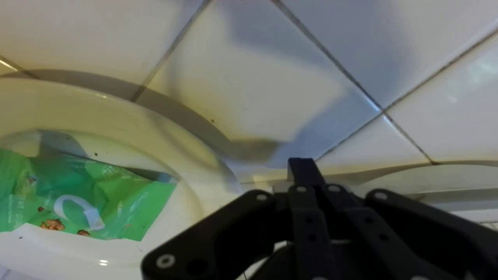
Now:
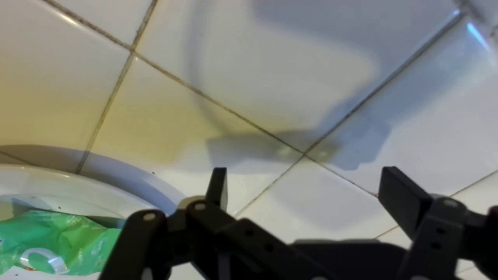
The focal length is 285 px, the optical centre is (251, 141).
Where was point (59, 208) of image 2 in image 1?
[95, 155]
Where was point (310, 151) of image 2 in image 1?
[389, 108]
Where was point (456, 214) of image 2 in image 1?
on the gripper
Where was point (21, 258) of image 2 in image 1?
[55, 204]
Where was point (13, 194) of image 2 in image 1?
[46, 129]
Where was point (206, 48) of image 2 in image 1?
out of view
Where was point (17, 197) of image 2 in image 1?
[50, 135]
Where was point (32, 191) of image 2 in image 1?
[76, 125]
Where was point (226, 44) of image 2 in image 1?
out of view
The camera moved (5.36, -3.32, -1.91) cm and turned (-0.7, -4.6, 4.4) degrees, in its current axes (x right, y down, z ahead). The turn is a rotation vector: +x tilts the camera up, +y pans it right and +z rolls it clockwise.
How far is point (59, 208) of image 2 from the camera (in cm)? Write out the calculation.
Match in image 1: (95, 155)
Lens distortion: small
Corrected for the turn = (95, 155) rotated by (0.7, 4.6, -4.4) degrees = (125, 162)
Disparity in x = 125 − 59 = 66 px
Pixels from centre = 125 − 251 = -126 px
Depth = (focal length × move right − pixels from centre × move ahead) / disparity = (285 × 5.36 − (-126) × (-1.91)) / 66 = (1527.6 − 240.66) / 66 = 1286.94 / 66 = 19.5 cm
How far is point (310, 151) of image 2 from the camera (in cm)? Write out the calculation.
Match in image 1: (389, 108)
Lens distortion: small
Corrected for the turn = (389, 108) rotated by (0.7, 4.6, -4.4) degrees = (415, 91)
Disparity in x = 415 − 310 = 105 px
Pixels from centre = 415 − 251 = 164 px
Depth = (focal length × move right − pixels from centre × move ahead) / disparity = (285 × 5.36 − 164 × (-1.91)) / 105 = (1527.6 − (-313.24)) / 105 = 1840.84 / 105 = 17.5 cm
